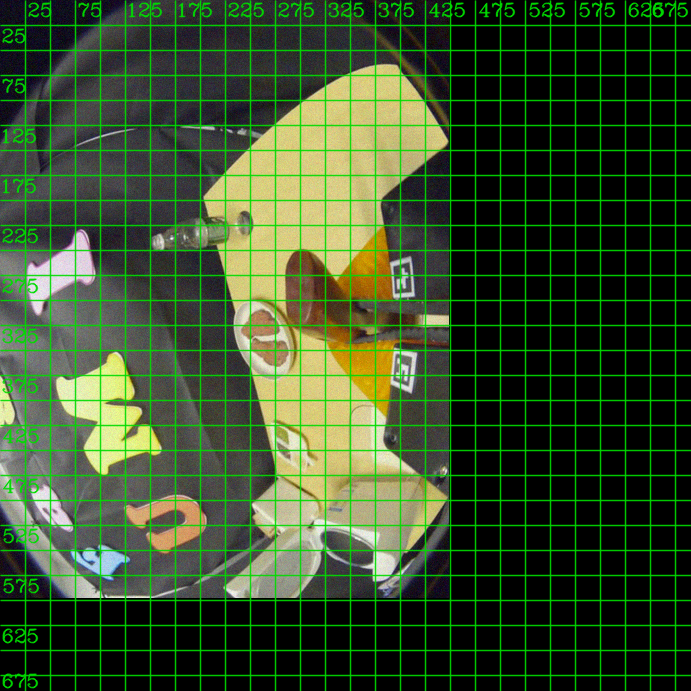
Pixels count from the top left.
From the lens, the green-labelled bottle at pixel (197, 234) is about 42.5 cm away.
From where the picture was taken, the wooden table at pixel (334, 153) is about 25.3 cm away.
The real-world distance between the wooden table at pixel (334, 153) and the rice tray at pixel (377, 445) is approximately 51.5 cm.
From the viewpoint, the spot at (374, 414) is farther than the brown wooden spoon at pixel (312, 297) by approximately 21.3 cm.
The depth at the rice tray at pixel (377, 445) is 27.9 cm.
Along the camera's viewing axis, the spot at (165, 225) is 68.2 cm out.
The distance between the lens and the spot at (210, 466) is 65.2 cm.
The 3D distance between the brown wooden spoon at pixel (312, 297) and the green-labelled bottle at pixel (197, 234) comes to 38.4 cm.
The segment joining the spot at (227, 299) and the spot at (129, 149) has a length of 67.9 cm.
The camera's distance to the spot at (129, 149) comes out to 62.3 cm.
